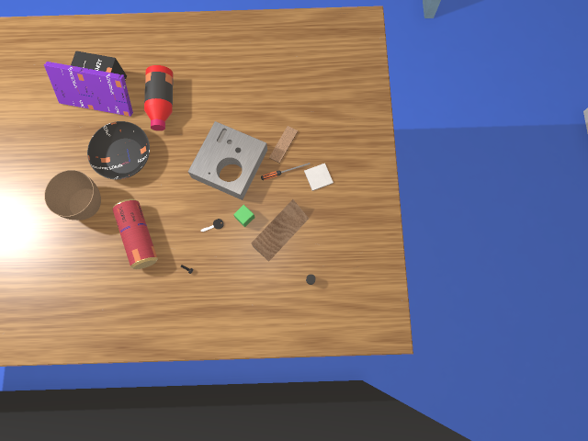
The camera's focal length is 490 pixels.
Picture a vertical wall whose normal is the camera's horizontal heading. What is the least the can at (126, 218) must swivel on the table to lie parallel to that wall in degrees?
About 68 degrees.

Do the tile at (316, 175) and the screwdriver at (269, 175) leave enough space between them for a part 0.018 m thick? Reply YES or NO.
NO.

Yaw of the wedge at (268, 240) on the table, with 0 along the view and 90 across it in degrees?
About 44 degrees.

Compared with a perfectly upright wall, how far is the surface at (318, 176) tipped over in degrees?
About 90 degrees.

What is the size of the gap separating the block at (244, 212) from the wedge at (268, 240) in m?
About 0.039 m.

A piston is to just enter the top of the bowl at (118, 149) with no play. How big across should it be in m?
About 0.127 m.

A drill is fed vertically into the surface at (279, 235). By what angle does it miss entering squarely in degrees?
About 42 degrees.

